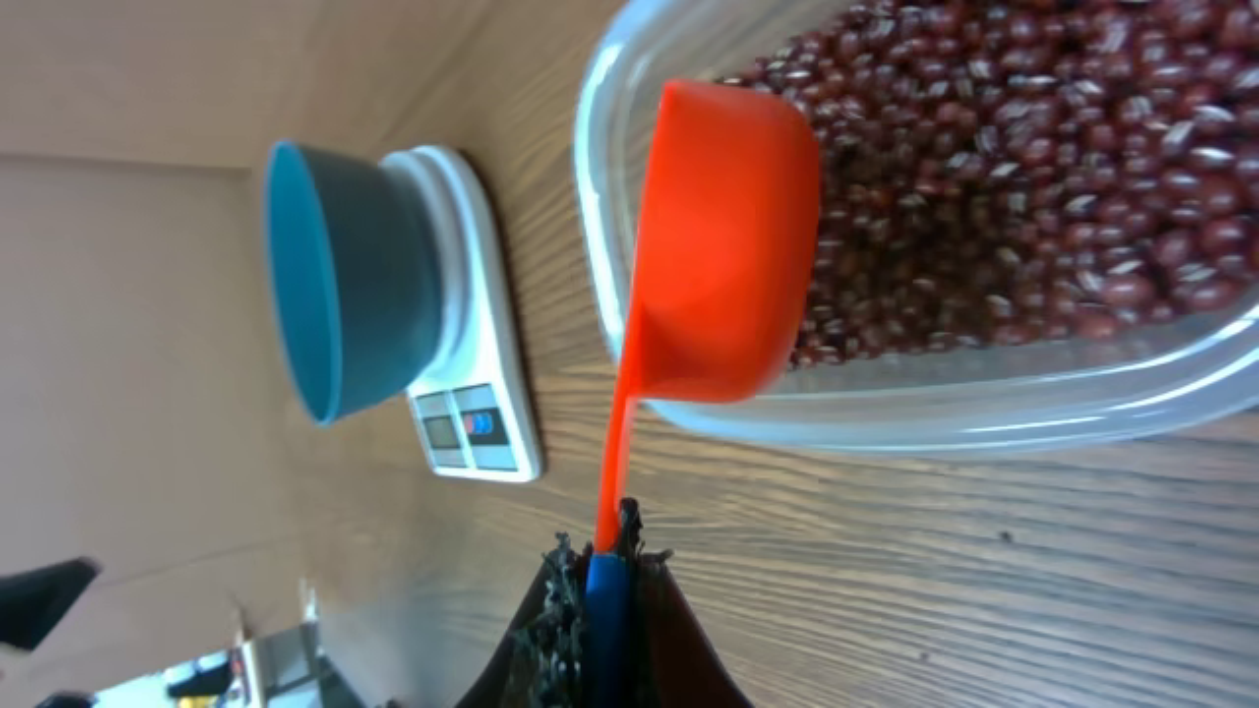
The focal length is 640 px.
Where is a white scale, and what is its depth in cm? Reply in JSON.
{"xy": [469, 394], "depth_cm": 40.0}
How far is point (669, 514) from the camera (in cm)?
29.6
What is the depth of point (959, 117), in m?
0.149
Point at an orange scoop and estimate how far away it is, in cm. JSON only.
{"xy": [732, 193], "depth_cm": 11.1}
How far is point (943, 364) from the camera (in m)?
0.152
